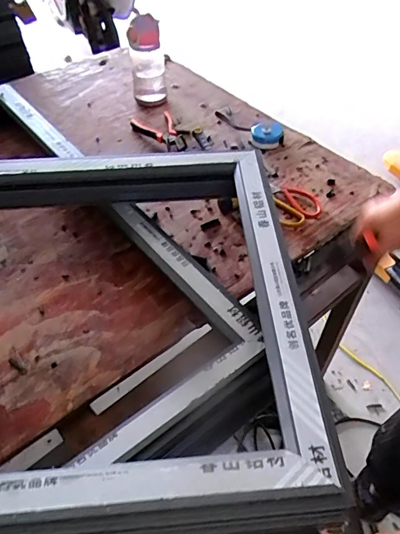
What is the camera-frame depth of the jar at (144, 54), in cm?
96.7
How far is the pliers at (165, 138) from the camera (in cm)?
91.6
